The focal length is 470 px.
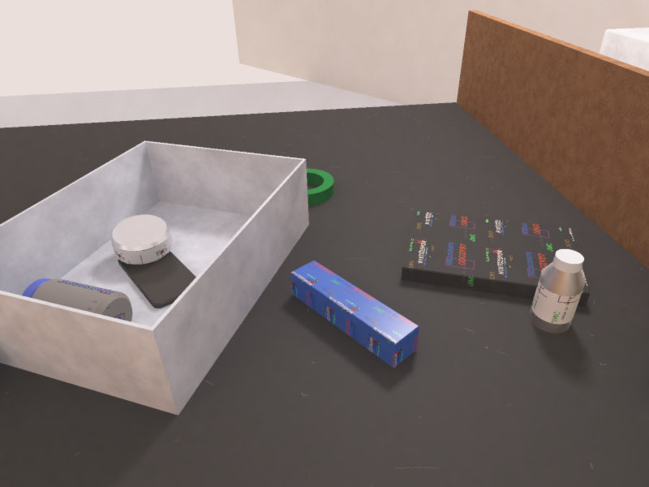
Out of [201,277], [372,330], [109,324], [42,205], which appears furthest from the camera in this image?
[42,205]

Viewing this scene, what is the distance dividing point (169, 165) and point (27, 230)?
0.266 m

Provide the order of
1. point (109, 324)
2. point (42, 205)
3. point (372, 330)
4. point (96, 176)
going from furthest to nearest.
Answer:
point (96, 176)
point (42, 205)
point (372, 330)
point (109, 324)

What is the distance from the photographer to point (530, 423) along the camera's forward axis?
18.61 inches

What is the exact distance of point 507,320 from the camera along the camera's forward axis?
59.8 centimetres

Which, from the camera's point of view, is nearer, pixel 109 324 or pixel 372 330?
pixel 109 324

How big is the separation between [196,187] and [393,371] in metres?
0.494

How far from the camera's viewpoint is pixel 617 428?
46.6 cm

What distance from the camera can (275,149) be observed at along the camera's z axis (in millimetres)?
1090

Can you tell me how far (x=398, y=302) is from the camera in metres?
0.632

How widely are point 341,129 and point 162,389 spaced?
2.841 feet

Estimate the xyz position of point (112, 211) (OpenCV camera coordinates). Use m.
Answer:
(-0.346, -0.052, 0.768)

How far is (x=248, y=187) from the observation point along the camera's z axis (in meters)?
0.800

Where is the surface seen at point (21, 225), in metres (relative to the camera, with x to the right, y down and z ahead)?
(-0.395, -0.024, 0.614)

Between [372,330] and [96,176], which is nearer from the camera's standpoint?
[372,330]

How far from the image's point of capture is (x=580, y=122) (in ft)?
2.677

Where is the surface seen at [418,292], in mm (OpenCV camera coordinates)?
(129, 68, 648)

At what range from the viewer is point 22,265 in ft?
2.049

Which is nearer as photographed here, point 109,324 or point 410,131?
point 109,324

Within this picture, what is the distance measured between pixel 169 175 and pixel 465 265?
0.529m

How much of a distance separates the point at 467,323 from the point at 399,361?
115 mm

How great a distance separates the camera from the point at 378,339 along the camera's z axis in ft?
1.759

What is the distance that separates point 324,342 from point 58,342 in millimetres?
289
